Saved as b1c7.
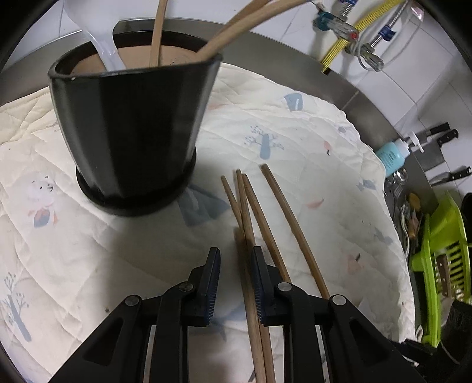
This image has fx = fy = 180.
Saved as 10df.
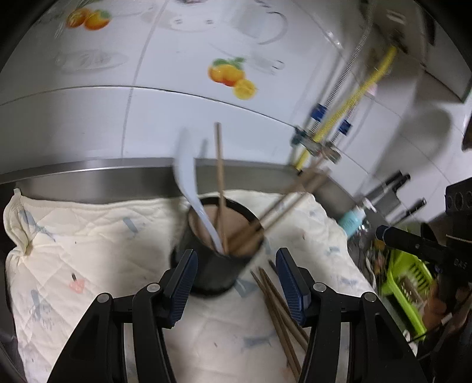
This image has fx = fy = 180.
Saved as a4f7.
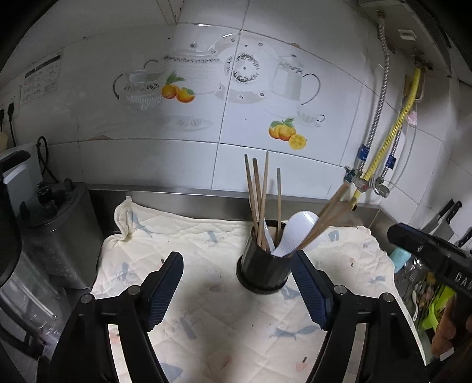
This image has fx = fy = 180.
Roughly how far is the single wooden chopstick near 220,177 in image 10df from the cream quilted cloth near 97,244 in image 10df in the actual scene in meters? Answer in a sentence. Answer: The actual distance between the single wooden chopstick near 220,177 in image 10df and the cream quilted cloth near 97,244 in image 10df is close to 0.222 m.
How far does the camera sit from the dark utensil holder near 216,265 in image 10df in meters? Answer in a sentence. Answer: The scene depth at the dark utensil holder near 216,265 in image 10df is 0.192 m.
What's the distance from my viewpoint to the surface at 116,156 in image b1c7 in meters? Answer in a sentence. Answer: The surface at 116,156 in image b1c7 has a depth from the camera of 0.075 m.
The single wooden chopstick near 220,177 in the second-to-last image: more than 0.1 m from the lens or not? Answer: Yes
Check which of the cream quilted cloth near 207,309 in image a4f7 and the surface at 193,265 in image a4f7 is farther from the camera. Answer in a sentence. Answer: Measured from the camera, the farther of the cream quilted cloth near 207,309 in image a4f7 and the surface at 193,265 in image a4f7 is the surface at 193,265 in image a4f7.
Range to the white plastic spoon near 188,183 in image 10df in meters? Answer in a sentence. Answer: The distance between the lens and the white plastic spoon near 188,183 in image 10df is 0.195 m.
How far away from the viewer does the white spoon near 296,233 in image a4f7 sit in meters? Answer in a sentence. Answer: The distance from the camera to the white spoon near 296,233 in image a4f7 comes out to 0.285 m.
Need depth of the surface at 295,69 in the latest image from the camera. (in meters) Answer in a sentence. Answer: Seen from the camera, the surface at 295,69 in the latest image lies at a depth of 0.285 m.
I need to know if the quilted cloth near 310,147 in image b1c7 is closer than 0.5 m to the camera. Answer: Yes
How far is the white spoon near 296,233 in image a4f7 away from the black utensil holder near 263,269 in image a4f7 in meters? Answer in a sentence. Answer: A string stretched from the white spoon near 296,233 in image a4f7 to the black utensil holder near 263,269 in image a4f7 would measure 0.085 m.
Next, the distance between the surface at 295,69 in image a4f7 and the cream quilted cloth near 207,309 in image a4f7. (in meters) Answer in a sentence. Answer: The 3D distance between the surface at 295,69 in image a4f7 and the cream quilted cloth near 207,309 in image a4f7 comes to 0.497 m.
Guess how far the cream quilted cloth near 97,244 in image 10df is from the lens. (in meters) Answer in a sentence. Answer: In camera coordinates, the cream quilted cloth near 97,244 in image 10df has a depth of 0.219 m.
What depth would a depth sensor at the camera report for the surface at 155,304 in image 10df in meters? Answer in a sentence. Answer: The surface at 155,304 in image 10df has a depth from the camera of 0.069 m.
